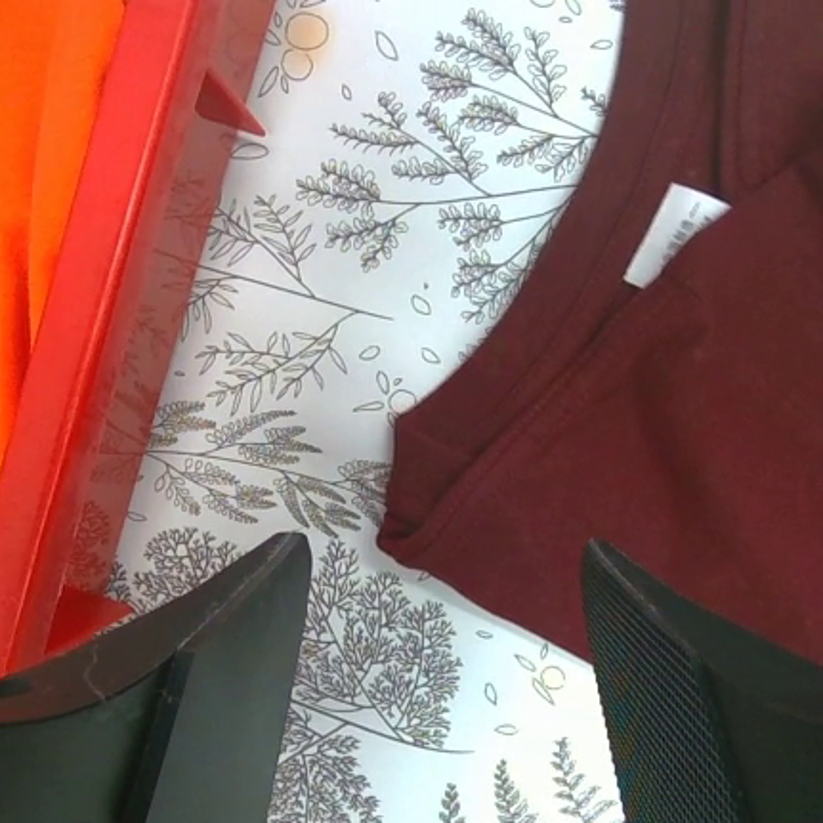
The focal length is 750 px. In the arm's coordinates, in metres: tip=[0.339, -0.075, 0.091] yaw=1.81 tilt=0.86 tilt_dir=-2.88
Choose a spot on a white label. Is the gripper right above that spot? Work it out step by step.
White label: pixel (686, 211)
Going straight down, the gripper lands at: (448, 522)
Offset right in the picture ≈ 0.068 m
Offset up in the picture ≈ 0.089 m
Picture right, in the arm's axes = (cos(yaw), sin(yaw)) = (cos(1.81), sin(1.81)) = (-0.237, 0.972)
Picture up, in the arm's axes = (-sin(yaw), cos(yaw)) = (-0.972, -0.237)
Move = offset right · picture right + offset up · picture up = 0.068 · (-0.237, 0.972) + 0.089 · (-0.972, -0.237) = (-0.103, 0.045) m
New position = tip + move = (0.339, -0.075) + (-0.103, 0.045) = (0.236, -0.030) m
Distance to move = √((-0.103)² + 0.045²) = 0.112 m
Lined up (within 0.02 m)? 0.112 ≥ 0.02, so no
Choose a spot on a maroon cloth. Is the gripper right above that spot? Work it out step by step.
Maroon cloth: pixel (814, 428)
Going straight down, the gripper lands at: (448, 522)
Offset right in the picture ≈ 0.102 m
Offset up in the picture ≈ 0.028 m
Picture right, in the arm's axes = (cos(yaw), sin(yaw)) = (cos(1.81), sin(1.81)) = (-0.237, 0.972)
Picture up, in the arm's axes = (-sin(yaw), cos(yaw)) = (-0.972, -0.237)
Move = offset right · picture right + offset up · picture up = 0.102 · (-0.237, 0.972) + 0.028 · (-0.972, -0.237) = (-0.051, 0.093) m
New position = tip + move = (0.339, -0.075) + (-0.051, 0.093) = (0.288, 0.018) m
Distance to move = √((-0.051)² + 0.093²) = 0.106 m
Lined up (within 0.02 m)? 0.106 ≥ 0.02, so no
